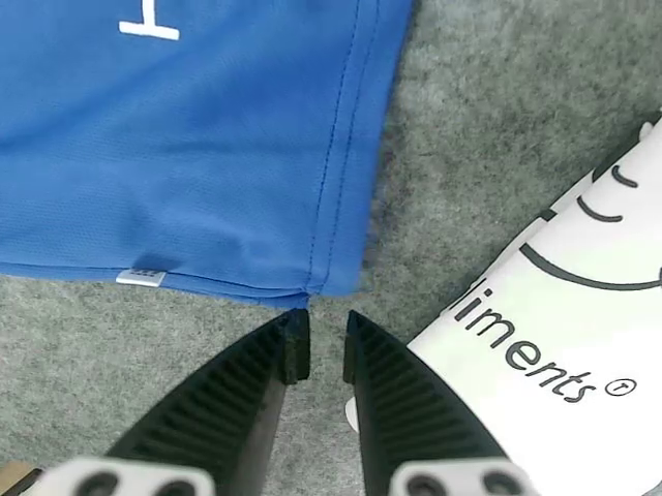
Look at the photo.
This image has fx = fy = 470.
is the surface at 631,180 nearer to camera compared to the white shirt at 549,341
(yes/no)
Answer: yes
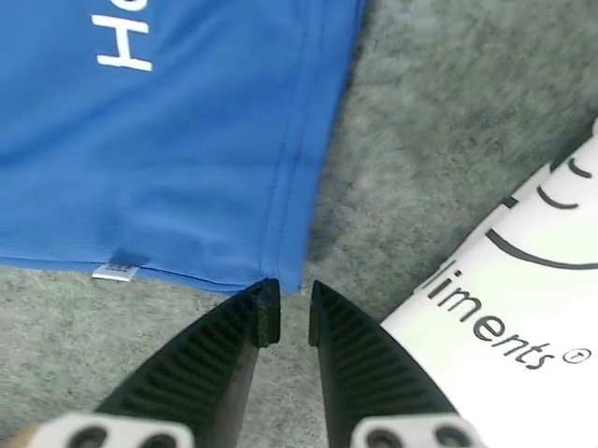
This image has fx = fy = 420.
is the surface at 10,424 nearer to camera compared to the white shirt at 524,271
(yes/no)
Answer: no
